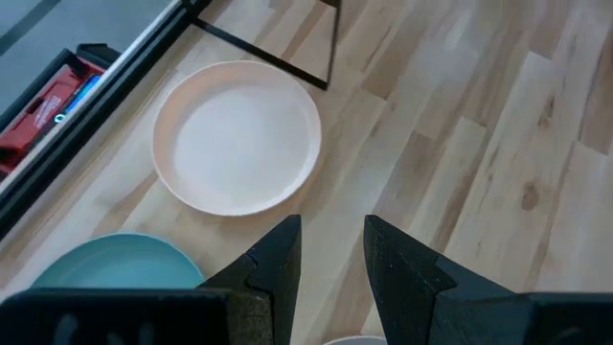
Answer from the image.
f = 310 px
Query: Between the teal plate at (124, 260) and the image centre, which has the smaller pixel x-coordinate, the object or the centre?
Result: the object
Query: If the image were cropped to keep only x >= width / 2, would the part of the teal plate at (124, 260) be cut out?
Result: yes
